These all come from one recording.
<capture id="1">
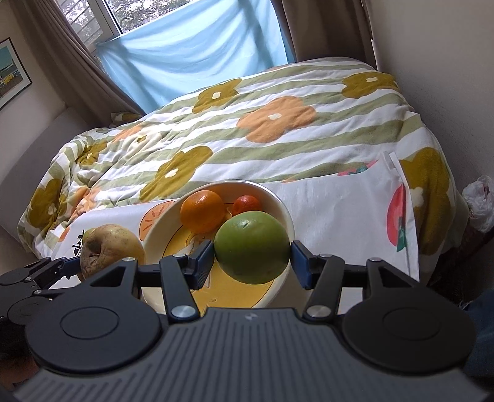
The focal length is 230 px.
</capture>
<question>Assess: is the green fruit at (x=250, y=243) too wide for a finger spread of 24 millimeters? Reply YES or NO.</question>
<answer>YES</answer>
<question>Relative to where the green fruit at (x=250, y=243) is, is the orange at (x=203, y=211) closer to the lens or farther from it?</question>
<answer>Farther</answer>
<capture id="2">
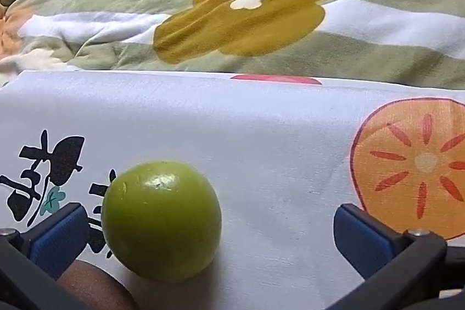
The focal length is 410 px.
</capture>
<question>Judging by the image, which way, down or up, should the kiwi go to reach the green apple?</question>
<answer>Up</answer>
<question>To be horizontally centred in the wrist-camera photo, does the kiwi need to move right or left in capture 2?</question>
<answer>Right</answer>
